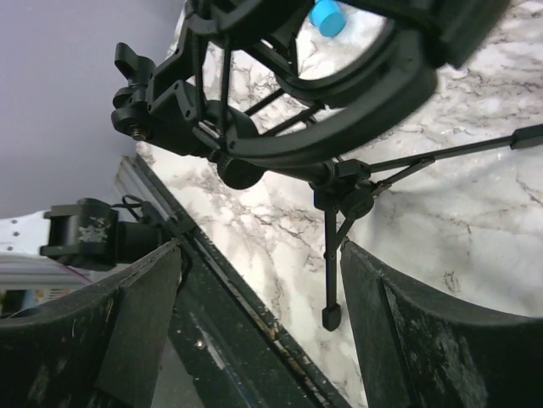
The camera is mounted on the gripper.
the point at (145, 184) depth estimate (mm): 613
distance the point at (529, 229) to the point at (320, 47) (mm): 248
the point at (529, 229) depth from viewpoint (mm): 189
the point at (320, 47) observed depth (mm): 335
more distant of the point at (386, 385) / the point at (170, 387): point at (170, 387)
